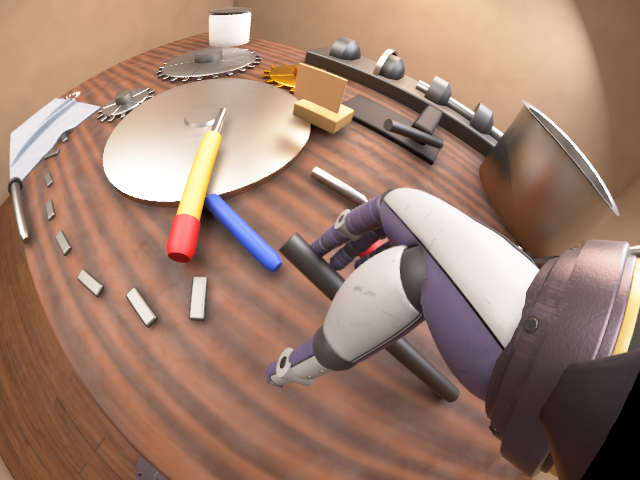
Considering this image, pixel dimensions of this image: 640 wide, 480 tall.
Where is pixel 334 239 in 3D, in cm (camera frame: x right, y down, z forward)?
(1.1, 0.0, 18.7)

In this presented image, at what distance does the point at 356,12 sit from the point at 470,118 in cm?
188.8

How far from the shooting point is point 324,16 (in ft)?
5.495

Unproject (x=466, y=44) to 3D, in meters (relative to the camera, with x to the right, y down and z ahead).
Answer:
(1.154, -1.540, 1.274)

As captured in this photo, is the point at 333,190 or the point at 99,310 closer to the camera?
the point at 99,310

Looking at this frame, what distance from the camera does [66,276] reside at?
223 mm

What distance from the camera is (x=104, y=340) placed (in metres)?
0.204

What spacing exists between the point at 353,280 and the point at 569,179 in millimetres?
501

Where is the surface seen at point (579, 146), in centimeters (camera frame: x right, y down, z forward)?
(220.1, -79.3, 115.2)

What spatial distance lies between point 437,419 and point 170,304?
0.360 meters

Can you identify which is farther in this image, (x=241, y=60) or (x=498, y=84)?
(x=498, y=84)

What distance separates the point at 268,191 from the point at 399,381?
12.60 inches

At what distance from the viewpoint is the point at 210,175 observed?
0.327 metres

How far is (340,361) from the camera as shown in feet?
0.317

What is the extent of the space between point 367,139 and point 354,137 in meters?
0.030

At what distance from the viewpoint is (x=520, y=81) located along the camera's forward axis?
1.206 metres

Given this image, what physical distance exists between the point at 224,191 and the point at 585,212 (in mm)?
656

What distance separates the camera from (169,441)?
168mm

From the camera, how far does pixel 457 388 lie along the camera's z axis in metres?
0.239

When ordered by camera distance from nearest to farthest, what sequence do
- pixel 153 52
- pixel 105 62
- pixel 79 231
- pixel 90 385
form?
pixel 90 385 < pixel 79 231 < pixel 153 52 < pixel 105 62

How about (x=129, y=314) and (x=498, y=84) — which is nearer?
(x=129, y=314)

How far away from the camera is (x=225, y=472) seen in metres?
0.165

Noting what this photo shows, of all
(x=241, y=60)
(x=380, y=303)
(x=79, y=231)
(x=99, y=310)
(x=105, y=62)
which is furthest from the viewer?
(x=105, y=62)
